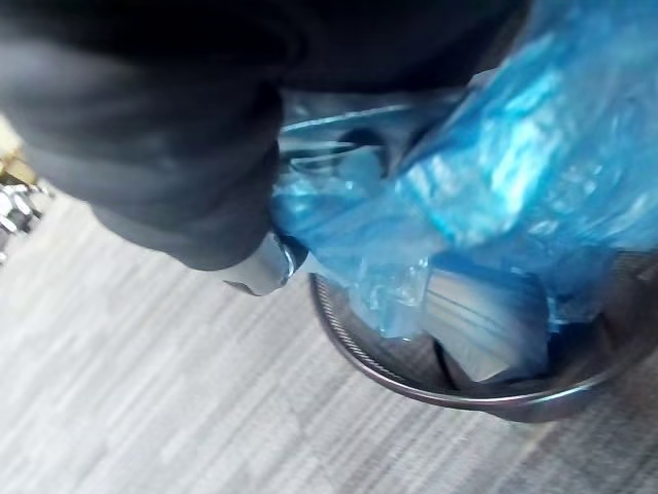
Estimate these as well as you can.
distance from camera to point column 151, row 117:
94 mm.
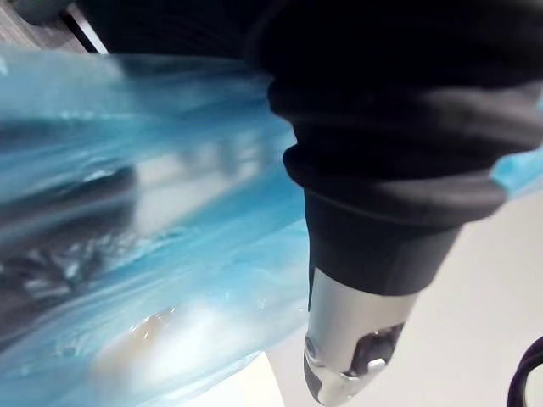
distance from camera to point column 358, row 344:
94 mm.
